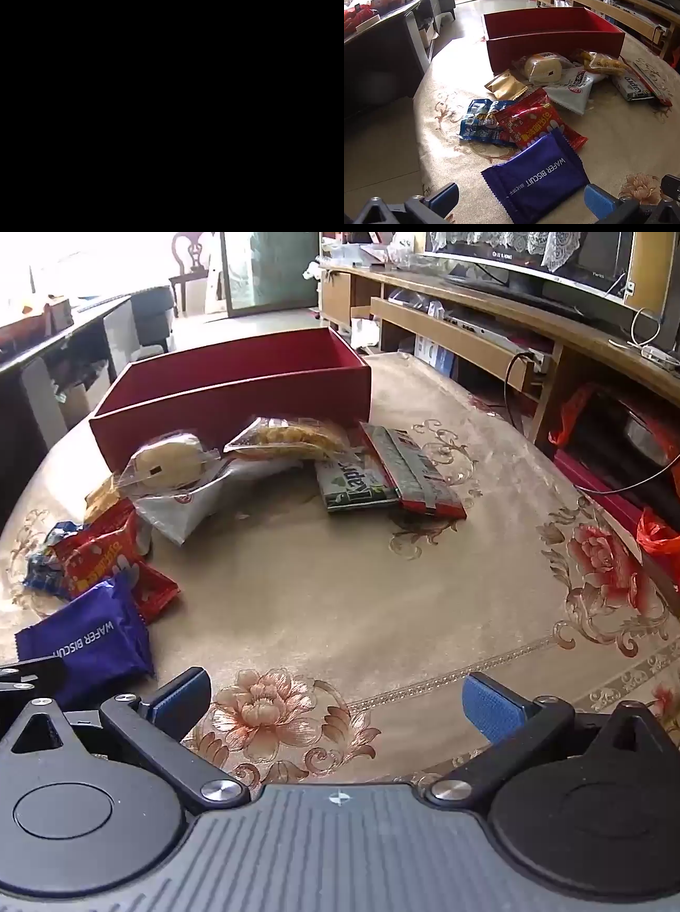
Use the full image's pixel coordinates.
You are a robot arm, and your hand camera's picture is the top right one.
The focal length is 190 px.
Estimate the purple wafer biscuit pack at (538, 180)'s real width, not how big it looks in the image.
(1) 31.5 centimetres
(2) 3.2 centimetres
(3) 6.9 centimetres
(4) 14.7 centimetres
3
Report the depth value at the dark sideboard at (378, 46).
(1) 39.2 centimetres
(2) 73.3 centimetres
1
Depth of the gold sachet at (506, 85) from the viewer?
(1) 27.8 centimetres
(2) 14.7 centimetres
1
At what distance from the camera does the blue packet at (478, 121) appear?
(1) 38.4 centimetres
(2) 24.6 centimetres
2
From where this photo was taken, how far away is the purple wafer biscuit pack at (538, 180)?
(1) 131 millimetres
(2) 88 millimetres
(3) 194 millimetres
3
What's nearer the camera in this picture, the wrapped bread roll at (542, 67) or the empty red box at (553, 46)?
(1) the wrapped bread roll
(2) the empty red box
1
